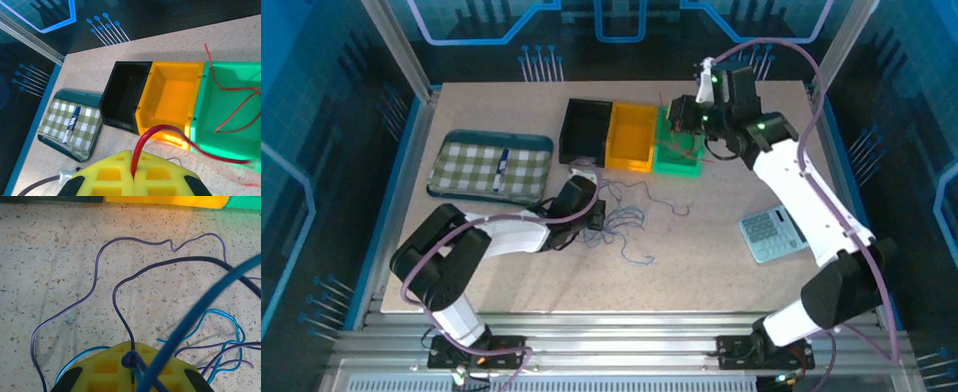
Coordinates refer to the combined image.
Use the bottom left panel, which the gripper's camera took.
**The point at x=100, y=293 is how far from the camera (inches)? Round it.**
5 in from the camera.

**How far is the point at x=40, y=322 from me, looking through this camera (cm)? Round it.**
Around 12 cm.

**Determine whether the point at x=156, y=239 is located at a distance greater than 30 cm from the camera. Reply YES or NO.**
NO

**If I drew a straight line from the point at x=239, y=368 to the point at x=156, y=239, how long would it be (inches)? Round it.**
Close to 6 in.

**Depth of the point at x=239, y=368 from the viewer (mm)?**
Estimated at 140 mm.

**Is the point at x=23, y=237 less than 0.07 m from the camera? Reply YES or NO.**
NO

